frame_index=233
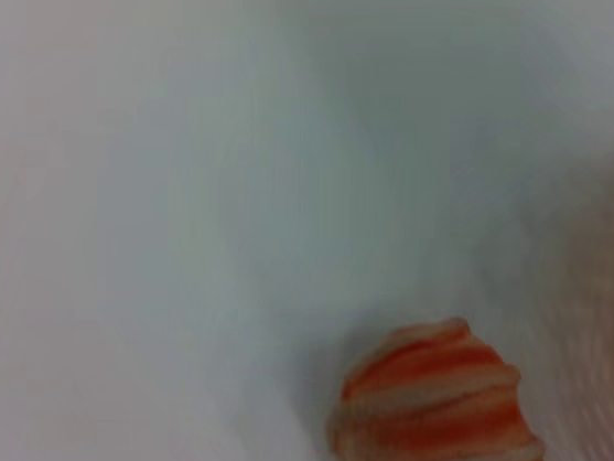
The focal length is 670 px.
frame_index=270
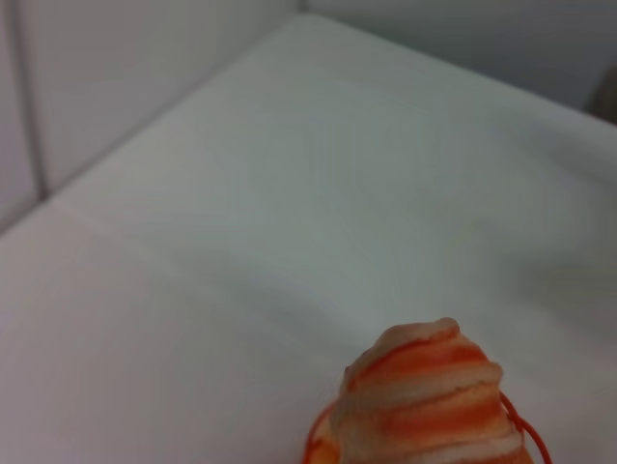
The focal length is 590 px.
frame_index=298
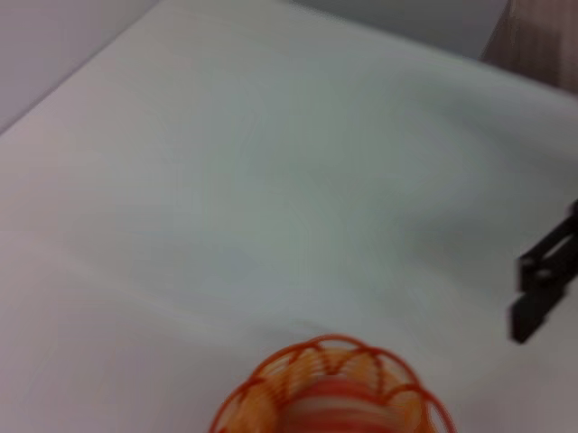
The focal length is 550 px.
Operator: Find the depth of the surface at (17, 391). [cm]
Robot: 29.3
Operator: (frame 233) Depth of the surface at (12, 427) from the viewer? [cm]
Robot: 19.8
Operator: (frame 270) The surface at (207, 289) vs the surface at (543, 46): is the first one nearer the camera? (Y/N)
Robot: Y.
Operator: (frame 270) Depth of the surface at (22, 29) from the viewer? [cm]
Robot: 33.2
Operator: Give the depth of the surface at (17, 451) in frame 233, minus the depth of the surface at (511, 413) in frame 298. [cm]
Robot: -13.2
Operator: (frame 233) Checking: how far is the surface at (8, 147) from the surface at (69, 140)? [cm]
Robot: 1.9
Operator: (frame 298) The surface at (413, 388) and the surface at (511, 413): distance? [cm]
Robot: 6.5
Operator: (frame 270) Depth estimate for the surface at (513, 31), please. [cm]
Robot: 63.6
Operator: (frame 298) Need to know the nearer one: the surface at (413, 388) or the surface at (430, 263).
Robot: surface at (413, 388)
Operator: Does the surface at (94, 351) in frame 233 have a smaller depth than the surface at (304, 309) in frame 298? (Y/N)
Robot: Y.
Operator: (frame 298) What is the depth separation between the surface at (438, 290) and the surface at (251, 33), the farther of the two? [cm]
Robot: 17.3
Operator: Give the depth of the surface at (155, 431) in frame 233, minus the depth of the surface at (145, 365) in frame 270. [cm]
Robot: -13.0
